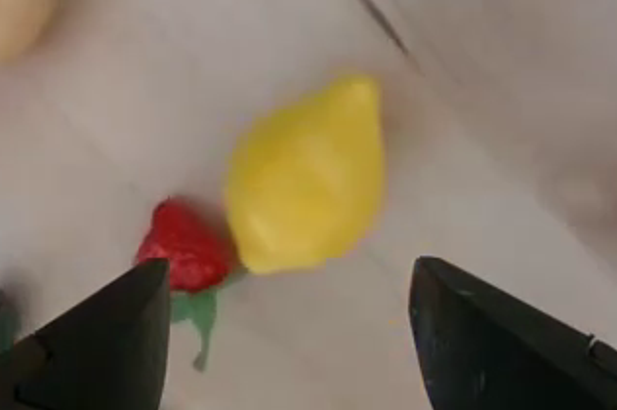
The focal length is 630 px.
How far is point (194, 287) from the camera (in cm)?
19.5
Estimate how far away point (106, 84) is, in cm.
21.3
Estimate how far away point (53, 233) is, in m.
0.236
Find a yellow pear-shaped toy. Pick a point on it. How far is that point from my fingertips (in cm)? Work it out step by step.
Where the fingertips would meet: at (296, 289), depth ≈ 11.0 cm
Yellow pear-shaped toy: at (303, 188), depth ≈ 16.3 cm
Ahead = object depth - fingertip depth = 16.3 - 11.0 = 5.3 cm
Right of the fingertips ≈ 0.7 cm
Down from the fingertips ≈ -1.7 cm
Straight-line distance = √(ahead² + right² + down²) = √(5.3² + 0.7² + (-1.7)²) = 5.6 cm
